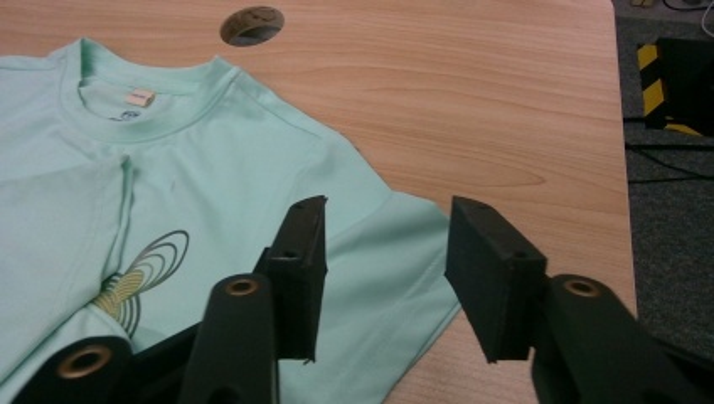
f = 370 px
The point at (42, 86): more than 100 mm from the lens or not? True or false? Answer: true
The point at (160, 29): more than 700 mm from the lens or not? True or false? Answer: false
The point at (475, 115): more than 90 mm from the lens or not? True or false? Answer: true
